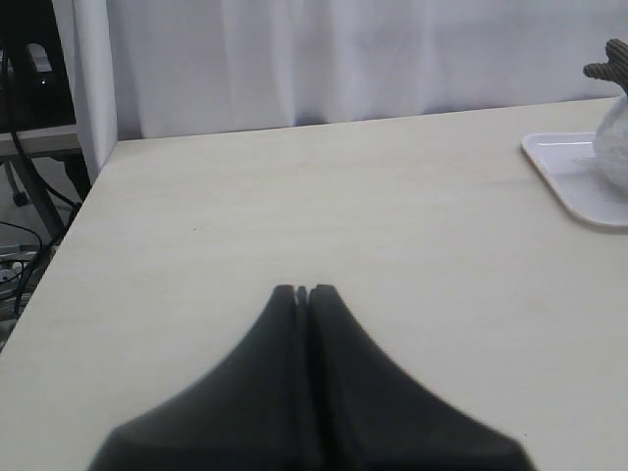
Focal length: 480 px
1. What is the distance between the snowman at pixel (617, 137) and point (499, 354), measured point to point in centimetres?
25.5 centimeters
2. What depth would a depth sensor at the camera report for the snowman at pixel (617, 137) in centimetres?
44.7 centimeters
3. Find the depth of point (139, 88). Answer in centimetres.
64.7 centimeters
4. Could you figure out which of point (618, 195) and point (499, 354) is farther away?
Point (618, 195)
5. What's the range from the camera to point (576, 85) in centimetres?
67.9 centimeters
6. How much deeper does point (52, 92) sit in the image than point (161, 200) in centimetres?
15.3 centimeters
7. i need the depth for point (586, 102)
Answer in centimetres.
67.4 centimeters
8. Let me check the distance from point (618, 195) to point (139, 88). Answer in centimetres.
57.4 centimeters
